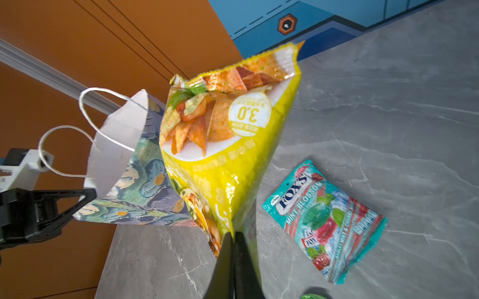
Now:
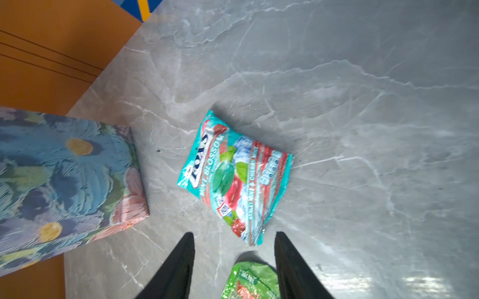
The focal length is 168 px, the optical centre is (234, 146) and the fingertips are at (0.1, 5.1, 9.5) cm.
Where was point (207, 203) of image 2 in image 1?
[290, 231]
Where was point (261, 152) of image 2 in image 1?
[357, 207]
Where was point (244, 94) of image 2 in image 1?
[341, 158]
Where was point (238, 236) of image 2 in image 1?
[318, 269]
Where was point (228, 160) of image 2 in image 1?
[325, 203]
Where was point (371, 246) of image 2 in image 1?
out of view
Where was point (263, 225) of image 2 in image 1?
[345, 268]
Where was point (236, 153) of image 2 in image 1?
[334, 200]
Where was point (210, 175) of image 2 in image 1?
[303, 209]
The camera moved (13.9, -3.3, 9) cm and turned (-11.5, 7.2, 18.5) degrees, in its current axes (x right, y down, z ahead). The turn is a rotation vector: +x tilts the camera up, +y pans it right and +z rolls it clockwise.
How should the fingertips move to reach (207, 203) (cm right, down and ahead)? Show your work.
In image 1: (290, 231)
Lens distortion: small
Without the rotation = (290, 231) rotated by (11.5, -7.2, -18.5) degrees = (281, 174)
Parallax in x = 281 - 207 = 74 px
Pixels from centre = 281 - 234 = 47 px
Depth = (focal length × move right - pixels from centre × move ahead) / parallax = (168 × 13.9 - 47 × 9) / 74 = (2335.2 - 423) / 74 = 1912.2 / 74 = 25.8 cm
Right of the camera ≈ -4.2 cm
Down from the camera ≈ 8.3 cm
Offset = (right, down, depth) - fingertips = (-4.2, 8.3, 25.8) - (0.1, 5.1, 9.5) = (-4.3, 3.2, 16.3) cm
Is that point where the fingertips would close? no
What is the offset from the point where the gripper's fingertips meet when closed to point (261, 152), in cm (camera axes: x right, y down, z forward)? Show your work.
In image 1: (357, 207)
Lens distortion: small
Without the rotation = (357, 207) rotated by (11.5, -7.2, -18.5) degrees = (331, 134)
Parallax in x = 331 - 261 = 70 px
Pixels from centre = 331 - 234 = 97 px
Depth = (focal length × move right - pixels from centre × move ahead) / parallax = (168 × 13.9 - 97 × 9) / 70 = (2335.2 - 873) / 70 = 1462.2 / 70 = 20.9 cm
Right of the camera = (x - centre x) × depth / focal length = (261 - 234) × 20.9 / 168 = 3.4 cm
Down from the camera = (y - centre y) × depth / focal length = (152 - 146) × 20.9 / 168 = 0.7 cm
Offset = (right, down, depth) - fingertips = (3.4, 0.7, 20.9) - (0.1, 5.1, 9.5) = (3.3, -4.4, 11.4) cm
Is that point where the fingertips would close? no
